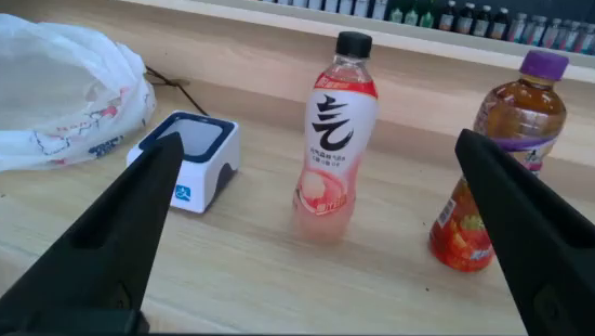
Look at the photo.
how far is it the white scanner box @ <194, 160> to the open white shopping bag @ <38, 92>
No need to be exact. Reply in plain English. Best guess: 0.42 meters.
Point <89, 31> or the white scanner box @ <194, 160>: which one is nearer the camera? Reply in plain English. Pretty sure it's the white scanner box @ <194, 160>.
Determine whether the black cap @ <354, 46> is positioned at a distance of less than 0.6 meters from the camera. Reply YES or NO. YES
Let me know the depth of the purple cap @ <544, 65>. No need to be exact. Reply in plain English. 0.25 meters.
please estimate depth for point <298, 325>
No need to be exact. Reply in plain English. Around 0.31 meters.
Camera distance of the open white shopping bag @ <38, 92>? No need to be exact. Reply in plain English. It's 0.60 meters away.
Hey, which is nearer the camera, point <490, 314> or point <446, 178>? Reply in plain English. Point <490, 314> is closest.
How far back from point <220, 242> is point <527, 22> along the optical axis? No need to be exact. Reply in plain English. Close to 1.25 meters.
